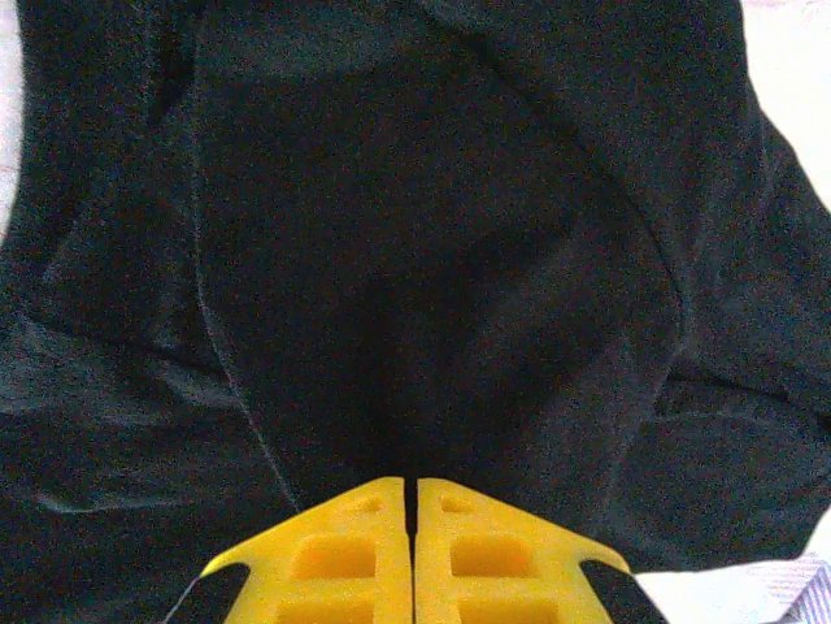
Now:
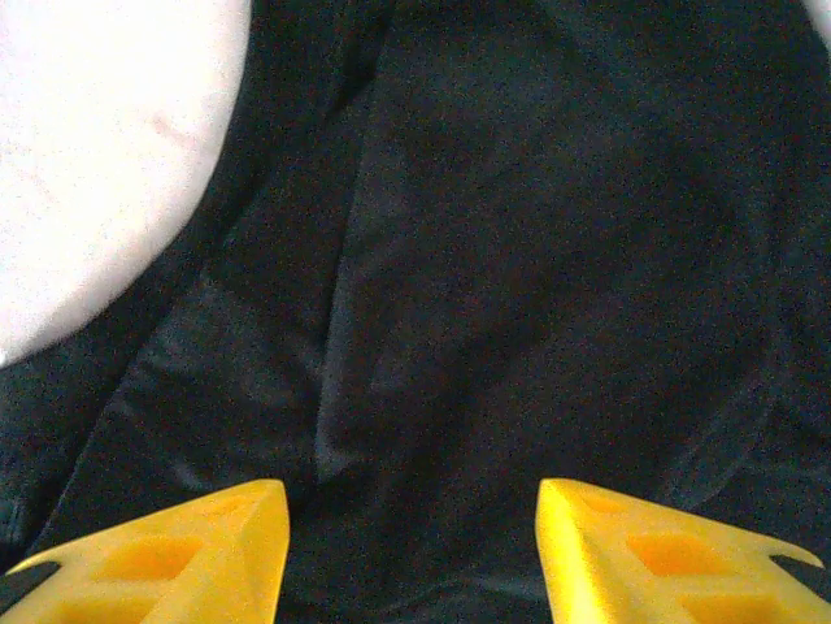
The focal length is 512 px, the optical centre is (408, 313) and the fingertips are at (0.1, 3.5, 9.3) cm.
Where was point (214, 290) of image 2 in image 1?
[42, 335]
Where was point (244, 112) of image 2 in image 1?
[40, 115]
